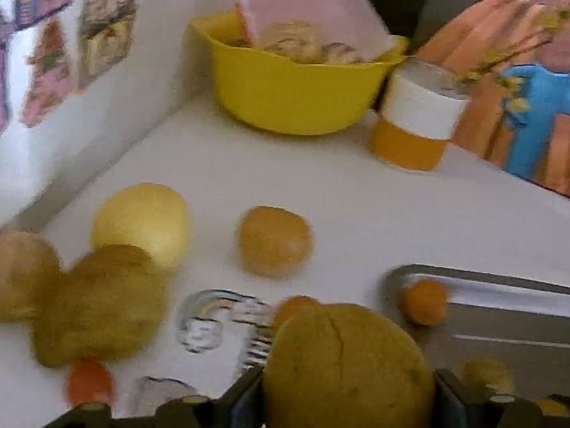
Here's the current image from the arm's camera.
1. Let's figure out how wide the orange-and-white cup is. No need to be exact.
It's about 8 cm across.
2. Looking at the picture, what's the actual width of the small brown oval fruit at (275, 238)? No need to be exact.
Around 5 cm, I'd say.
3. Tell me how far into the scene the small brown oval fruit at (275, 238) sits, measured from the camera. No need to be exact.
Depth: 27 cm.
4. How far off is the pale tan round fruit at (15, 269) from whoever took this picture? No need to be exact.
18 cm, roughly.
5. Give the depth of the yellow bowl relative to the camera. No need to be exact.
I'd say 40 cm.
